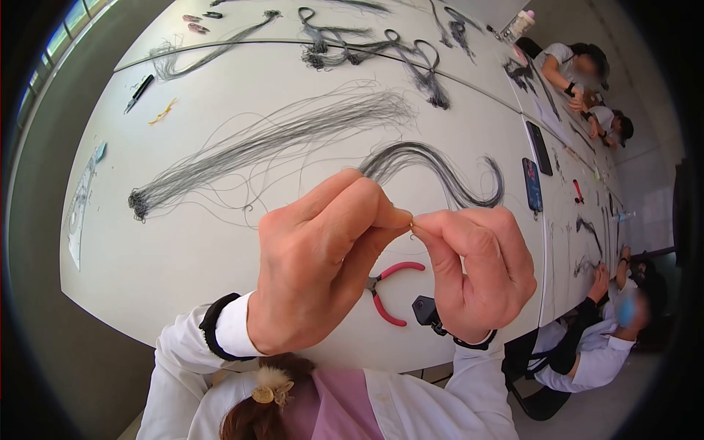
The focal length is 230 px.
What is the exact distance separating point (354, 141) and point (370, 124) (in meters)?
0.044

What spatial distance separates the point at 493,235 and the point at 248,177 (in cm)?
30.0

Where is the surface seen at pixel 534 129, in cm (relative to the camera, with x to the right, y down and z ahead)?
(56.3, -26.2, 47.2)

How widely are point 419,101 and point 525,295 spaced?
1.306ft

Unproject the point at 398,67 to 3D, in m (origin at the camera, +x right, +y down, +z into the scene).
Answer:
(0.107, -0.312, 0.393)

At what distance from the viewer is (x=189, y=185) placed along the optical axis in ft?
0.893

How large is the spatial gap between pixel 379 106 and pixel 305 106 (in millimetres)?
127

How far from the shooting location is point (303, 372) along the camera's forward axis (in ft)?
0.699

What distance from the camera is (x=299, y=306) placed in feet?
0.313

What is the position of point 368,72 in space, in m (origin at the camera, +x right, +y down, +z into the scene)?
(0.038, -0.277, 0.373)

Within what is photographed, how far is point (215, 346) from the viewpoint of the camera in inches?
5.11

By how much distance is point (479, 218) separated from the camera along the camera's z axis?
0.096 meters

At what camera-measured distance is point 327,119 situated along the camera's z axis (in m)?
0.333

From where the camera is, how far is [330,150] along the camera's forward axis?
32.6 centimetres

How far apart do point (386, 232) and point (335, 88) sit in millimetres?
328

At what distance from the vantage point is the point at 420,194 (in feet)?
1.448

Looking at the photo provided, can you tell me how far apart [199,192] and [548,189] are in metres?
0.798

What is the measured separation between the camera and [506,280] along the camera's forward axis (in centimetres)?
8.6

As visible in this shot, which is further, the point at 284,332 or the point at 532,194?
the point at 532,194
